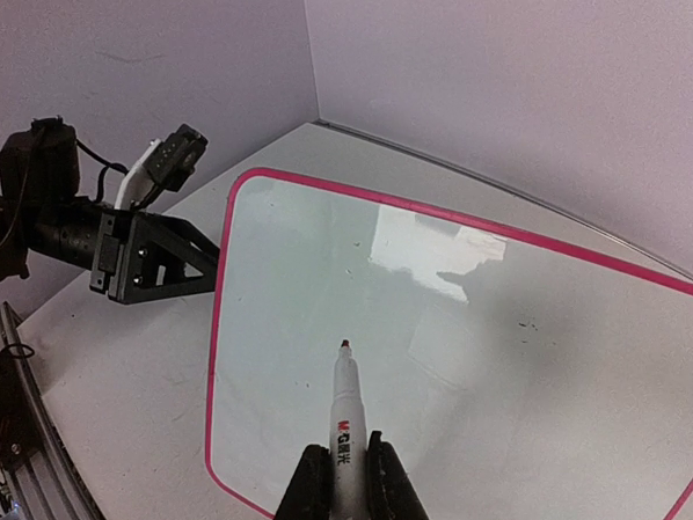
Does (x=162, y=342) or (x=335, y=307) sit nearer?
(x=335, y=307)

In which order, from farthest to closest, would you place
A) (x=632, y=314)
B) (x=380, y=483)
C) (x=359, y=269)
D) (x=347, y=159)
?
(x=347, y=159), (x=359, y=269), (x=632, y=314), (x=380, y=483)

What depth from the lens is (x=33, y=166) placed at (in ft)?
0.79

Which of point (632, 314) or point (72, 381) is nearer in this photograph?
point (632, 314)

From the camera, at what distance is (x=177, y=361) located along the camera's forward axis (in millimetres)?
439

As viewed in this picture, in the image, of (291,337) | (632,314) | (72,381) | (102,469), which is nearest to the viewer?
(632,314)

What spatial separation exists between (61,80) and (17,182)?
0.31m

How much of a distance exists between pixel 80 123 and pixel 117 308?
28.7cm

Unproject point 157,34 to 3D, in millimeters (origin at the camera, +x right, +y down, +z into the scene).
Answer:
(-298, -355, 510)

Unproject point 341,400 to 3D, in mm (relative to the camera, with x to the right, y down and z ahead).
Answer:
(-2, 41, 113)

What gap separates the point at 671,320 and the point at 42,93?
711 millimetres

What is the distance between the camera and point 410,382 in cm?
22.8

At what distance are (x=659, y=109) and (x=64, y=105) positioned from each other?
831 mm

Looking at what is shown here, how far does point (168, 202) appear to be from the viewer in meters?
0.67

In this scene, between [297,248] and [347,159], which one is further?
[347,159]

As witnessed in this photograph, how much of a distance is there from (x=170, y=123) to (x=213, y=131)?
0.09 m

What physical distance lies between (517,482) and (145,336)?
0.45m

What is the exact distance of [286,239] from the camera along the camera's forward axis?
249mm

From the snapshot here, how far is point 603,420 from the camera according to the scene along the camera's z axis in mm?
183

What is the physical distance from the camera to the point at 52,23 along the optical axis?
378 millimetres

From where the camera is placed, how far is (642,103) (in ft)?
1.32

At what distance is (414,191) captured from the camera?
0.63 meters

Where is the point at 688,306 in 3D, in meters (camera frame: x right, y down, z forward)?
(0.183, 0.025, 0.158)
